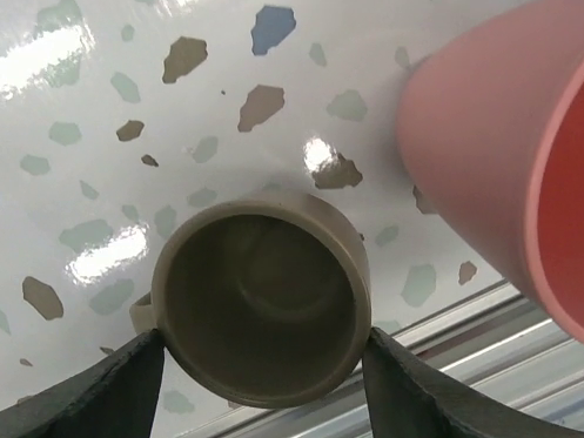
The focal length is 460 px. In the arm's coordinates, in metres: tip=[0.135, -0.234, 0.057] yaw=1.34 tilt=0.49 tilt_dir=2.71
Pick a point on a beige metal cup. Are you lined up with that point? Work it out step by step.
Beige metal cup: at (260, 305)
Spot straight below the gripper: (257, 282)
Offset right in the image ≈ 0.001 m
Offset up in the image ≈ -0.010 m
Image right, in the arm's axes = (cos(yaw), sin(yaw)) = (cos(1.34), sin(1.34)) = (0.229, 0.973)
Image up, in the arm's axes = (-sin(yaw), cos(yaw)) = (-0.973, 0.229)
Move = offset right · image right + offset up · image up = 0.001 · (0.229, 0.973) + (-0.010) · (-0.973, 0.229) = (0.010, -0.001) m
New position = tip + move = (0.135, -0.234) + (0.010, -0.001) = (0.145, -0.235) m
Distance to move = √(0.010² + (-0.001)²) = 0.010 m
Lined up (within 0.02 m)? 0.010 < 0.02, so yes
